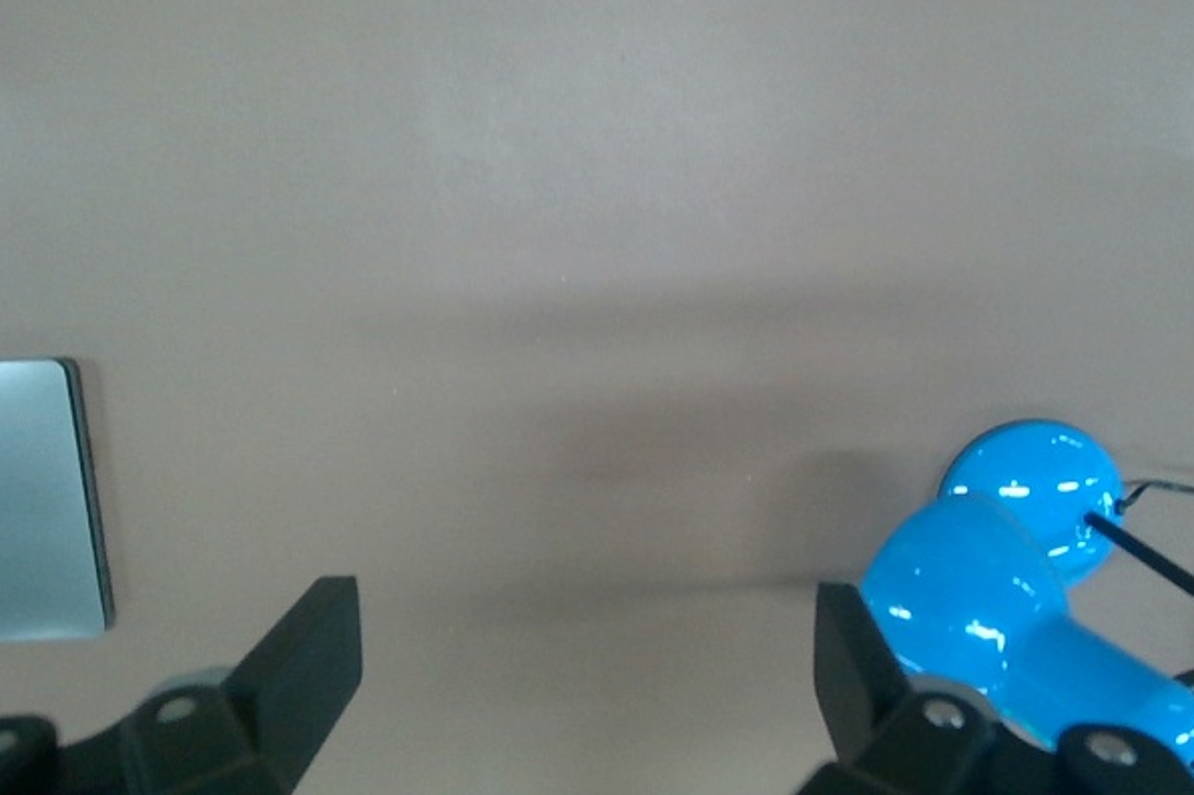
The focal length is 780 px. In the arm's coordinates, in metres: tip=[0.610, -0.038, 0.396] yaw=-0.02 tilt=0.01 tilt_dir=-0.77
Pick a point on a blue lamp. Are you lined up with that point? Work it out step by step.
Blue lamp: pixel (966, 589)
Spot straight below the gripper: (623, 331)
Gap right in the image ≈ 0.158 m
Gap up in the image ≈ -0.087 m
Image right, in the arm's axes = (cos(yaw), sin(yaw)) = (cos(-0.02), sin(-0.02)) = (1.000, -0.020)
Image up, in the arm's axes = (-sin(yaw), cos(yaw)) = (0.020, 1.000)
Move = gap right × image right + gap up × image up = 0.158 × (1.000, -0.020) + (-0.087) × (0.020, 1.000) = (0.156, -0.090) m
Target = tip + move = (0.610, -0.038) + (0.156, -0.090) = (0.766, -0.128) m
Distance to move = √(0.156² + (-0.090)²) = 0.180 m
Lined up (within 0.02 m)? 0.180 ≥ 0.02, so no
